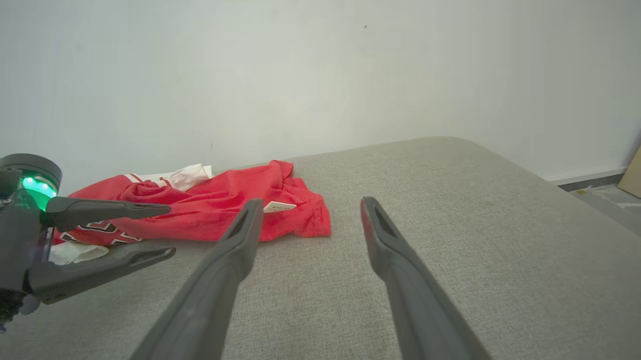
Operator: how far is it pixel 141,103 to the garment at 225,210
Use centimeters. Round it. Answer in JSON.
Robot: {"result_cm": 45}
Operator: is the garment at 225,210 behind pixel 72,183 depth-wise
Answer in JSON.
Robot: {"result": false}
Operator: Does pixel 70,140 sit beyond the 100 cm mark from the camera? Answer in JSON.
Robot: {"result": false}
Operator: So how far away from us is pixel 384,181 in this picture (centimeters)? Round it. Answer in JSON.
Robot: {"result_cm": 35}
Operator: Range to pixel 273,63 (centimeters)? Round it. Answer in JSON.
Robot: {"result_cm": 52}
